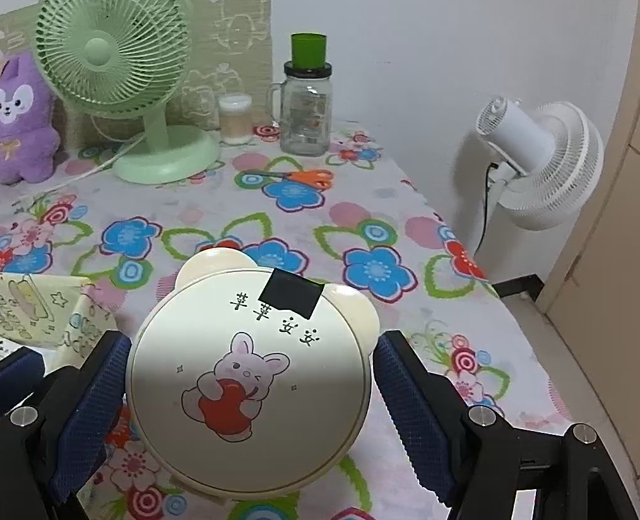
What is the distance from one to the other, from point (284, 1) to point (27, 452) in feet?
2.220

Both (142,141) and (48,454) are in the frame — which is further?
(142,141)

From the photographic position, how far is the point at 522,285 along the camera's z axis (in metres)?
1.389

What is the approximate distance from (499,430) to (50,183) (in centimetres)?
64.5

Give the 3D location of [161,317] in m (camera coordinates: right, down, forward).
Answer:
(-0.049, 0.019, 0.114)

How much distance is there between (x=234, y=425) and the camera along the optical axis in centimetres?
10.0

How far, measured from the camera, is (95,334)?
0.235 metres

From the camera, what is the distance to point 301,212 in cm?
47.8

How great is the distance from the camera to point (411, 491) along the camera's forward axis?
244mm

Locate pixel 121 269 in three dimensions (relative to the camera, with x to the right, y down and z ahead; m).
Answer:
(-0.211, 0.012, 0.378)

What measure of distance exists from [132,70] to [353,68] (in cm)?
42.7

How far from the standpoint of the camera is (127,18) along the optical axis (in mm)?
324

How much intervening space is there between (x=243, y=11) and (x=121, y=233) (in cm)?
41.3

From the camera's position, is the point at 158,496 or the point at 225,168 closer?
the point at 158,496

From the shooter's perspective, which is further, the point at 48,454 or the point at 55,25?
the point at 55,25

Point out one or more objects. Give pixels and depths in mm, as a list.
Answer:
- cream round bear-eared case (251, 384): 107 mm

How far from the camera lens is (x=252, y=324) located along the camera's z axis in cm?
11.7

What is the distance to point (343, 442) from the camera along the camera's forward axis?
101mm
